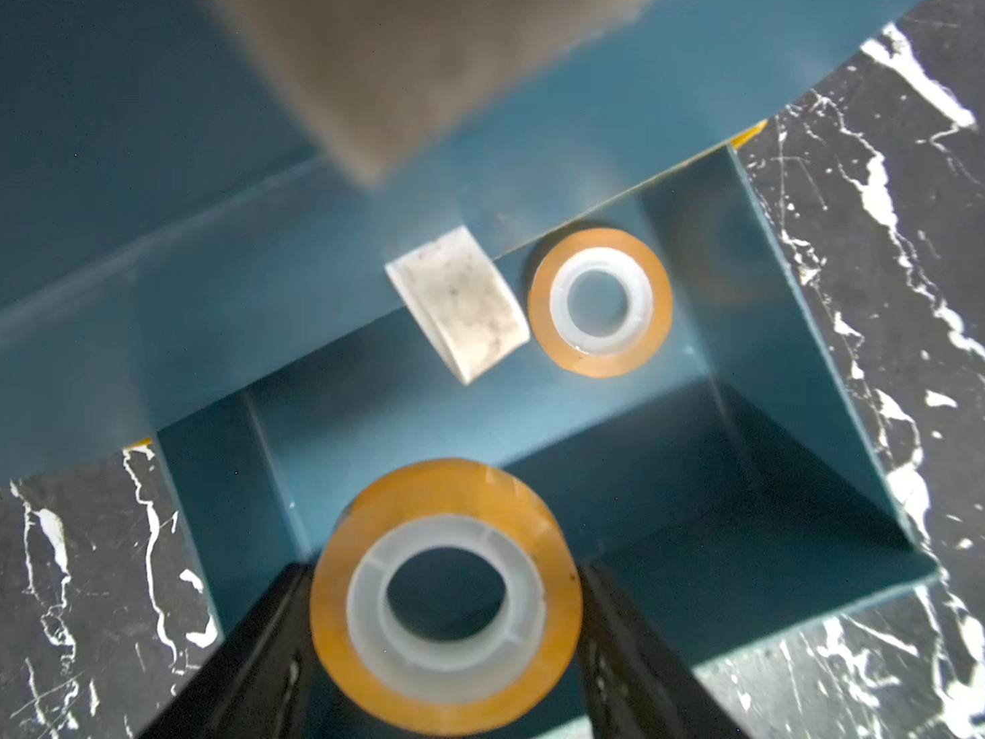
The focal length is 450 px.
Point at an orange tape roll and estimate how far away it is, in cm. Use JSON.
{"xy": [517, 661], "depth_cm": 8.7}
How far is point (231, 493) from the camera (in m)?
0.15
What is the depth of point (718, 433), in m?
0.18
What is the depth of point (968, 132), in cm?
17.9
